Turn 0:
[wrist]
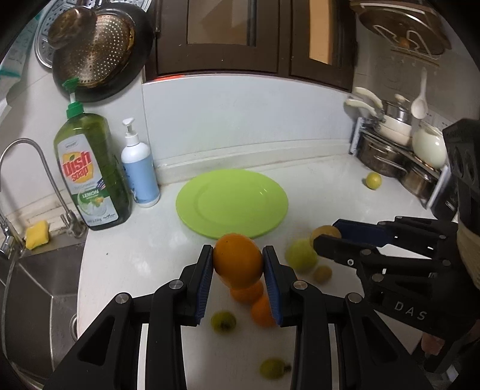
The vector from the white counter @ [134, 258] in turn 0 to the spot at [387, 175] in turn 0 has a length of thirty-two inches.
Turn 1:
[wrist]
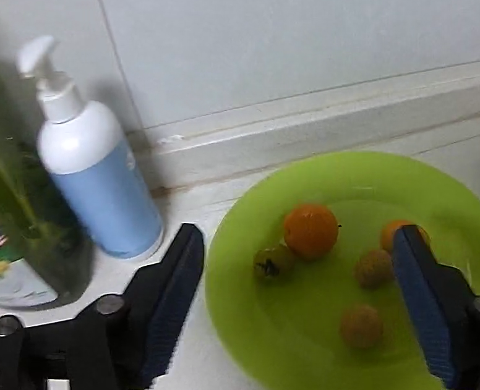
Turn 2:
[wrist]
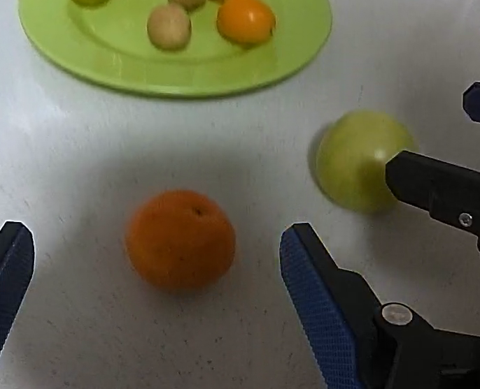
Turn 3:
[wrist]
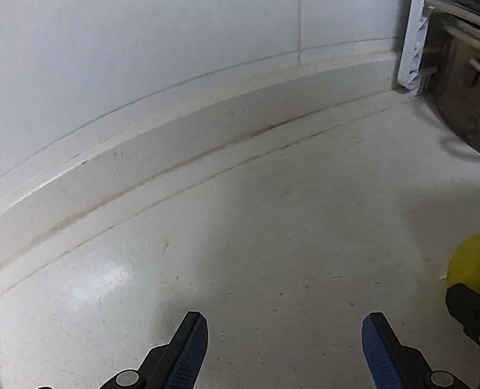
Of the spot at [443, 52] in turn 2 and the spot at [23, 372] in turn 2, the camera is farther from the spot at [443, 52] in turn 2.
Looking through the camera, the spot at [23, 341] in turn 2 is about six inches away.
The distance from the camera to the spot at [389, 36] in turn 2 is twelve inches.
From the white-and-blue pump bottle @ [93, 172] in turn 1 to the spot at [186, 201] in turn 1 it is five inches.
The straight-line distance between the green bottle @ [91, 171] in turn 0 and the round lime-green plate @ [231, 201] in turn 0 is eleven inches.
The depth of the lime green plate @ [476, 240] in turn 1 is ten inches.
